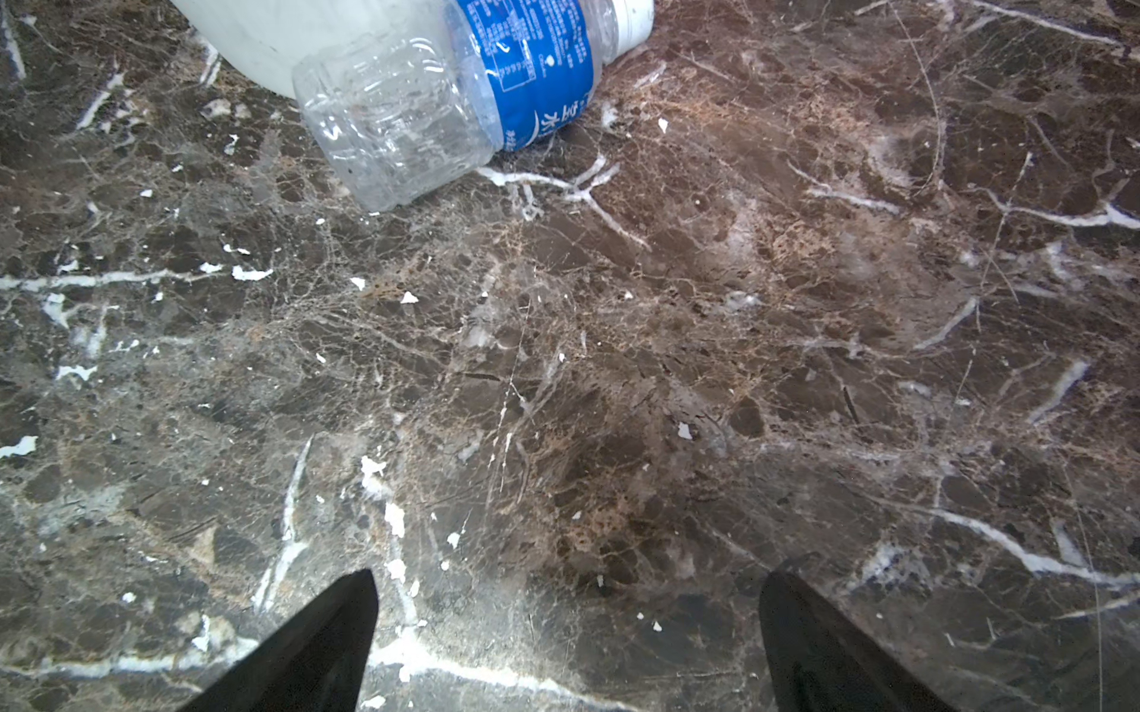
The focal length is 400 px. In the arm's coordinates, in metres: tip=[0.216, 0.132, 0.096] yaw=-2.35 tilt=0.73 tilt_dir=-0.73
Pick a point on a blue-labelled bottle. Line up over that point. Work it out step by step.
Blue-labelled bottle: at (469, 86)
Where the gripper would land: (570, 542)
Offset right in the picture ≈ -0.039 m
Offset up in the picture ≈ 0.173 m
Picture right, in the arm's axes = (cos(yaw), sin(yaw)) = (cos(-2.35), sin(-2.35)) = (-0.703, -0.711)
Picture up, in the arm's axes = (-sin(yaw), cos(yaw)) = (0.711, -0.703)
Move = offset right × picture right + offset up × picture up = -0.039 × (-0.703, -0.711) + 0.173 × (0.711, -0.703) = (0.150, -0.094) m
Goal = tip + move = (0.216, 0.132) + (0.150, -0.094) = (0.366, 0.038) m
Distance to move = √(0.150² + (-0.094)²) = 0.177 m
Lined up before the move (within 0.02 m)? 0.177 ≥ 0.02, so no
